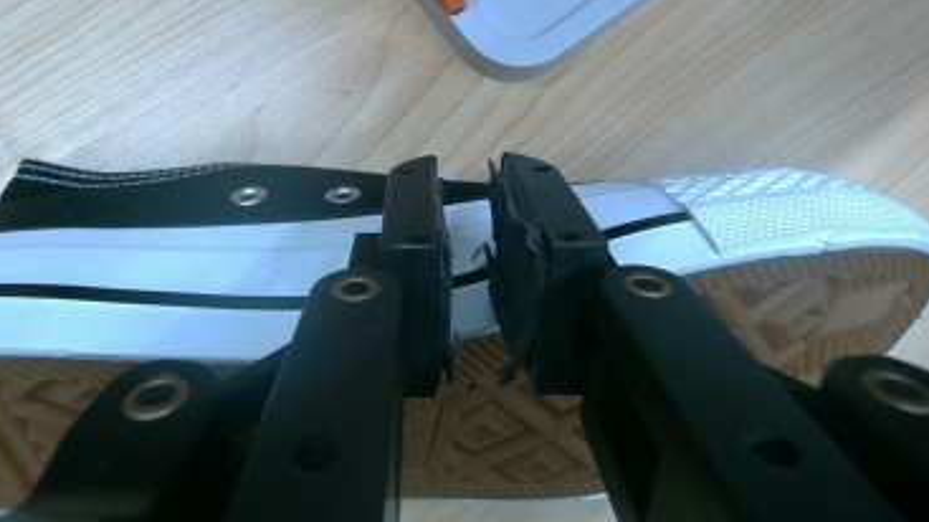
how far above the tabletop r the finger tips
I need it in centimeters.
6.5 cm

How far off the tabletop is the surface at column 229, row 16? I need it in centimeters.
0.0 cm

